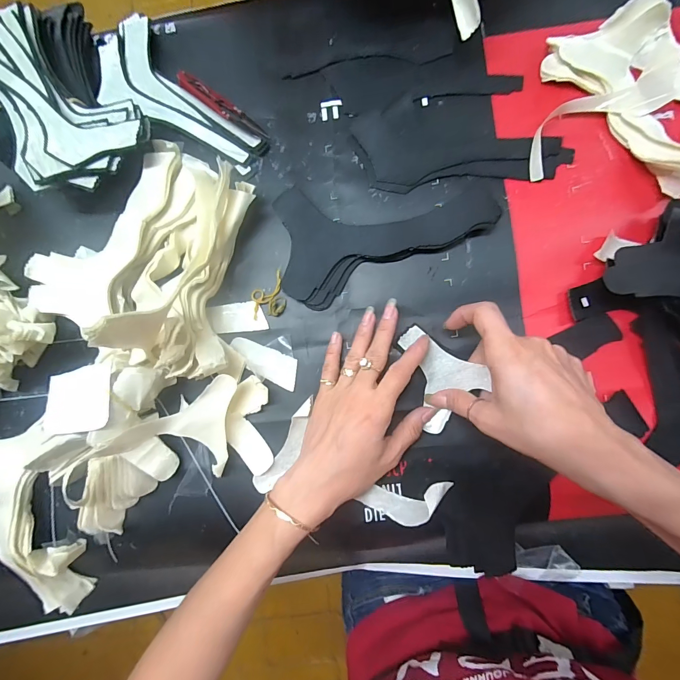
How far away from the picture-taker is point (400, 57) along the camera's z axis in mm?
331

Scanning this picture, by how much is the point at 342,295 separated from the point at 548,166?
22.0 cm

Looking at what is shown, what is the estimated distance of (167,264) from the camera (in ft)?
1.006

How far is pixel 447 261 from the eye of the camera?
0.321 meters

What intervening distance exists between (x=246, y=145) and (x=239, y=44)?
10.8 centimetres

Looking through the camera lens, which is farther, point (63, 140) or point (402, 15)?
point (402, 15)

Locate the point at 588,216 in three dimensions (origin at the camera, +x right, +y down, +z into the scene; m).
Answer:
(0.225, -0.112, 0.318)

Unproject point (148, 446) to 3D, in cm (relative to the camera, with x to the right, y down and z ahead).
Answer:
(-16.4, 9.1, 30.0)

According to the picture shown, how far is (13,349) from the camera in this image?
28.7 centimetres

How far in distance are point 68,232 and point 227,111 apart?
192 millimetres

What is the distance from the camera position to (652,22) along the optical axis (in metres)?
0.307

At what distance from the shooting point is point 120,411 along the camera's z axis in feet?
0.922

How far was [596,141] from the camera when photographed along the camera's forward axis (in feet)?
1.049

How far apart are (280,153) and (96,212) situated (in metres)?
0.192

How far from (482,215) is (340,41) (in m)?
0.219

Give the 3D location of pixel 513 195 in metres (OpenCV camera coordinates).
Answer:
(0.158, -0.131, 0.320)

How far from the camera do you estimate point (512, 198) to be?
0.319 metres

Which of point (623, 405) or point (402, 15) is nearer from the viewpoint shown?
point (623, 405)

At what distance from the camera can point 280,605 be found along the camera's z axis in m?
1.039

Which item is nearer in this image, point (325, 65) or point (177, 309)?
point (177, 309)

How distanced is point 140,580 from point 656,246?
0.578 m
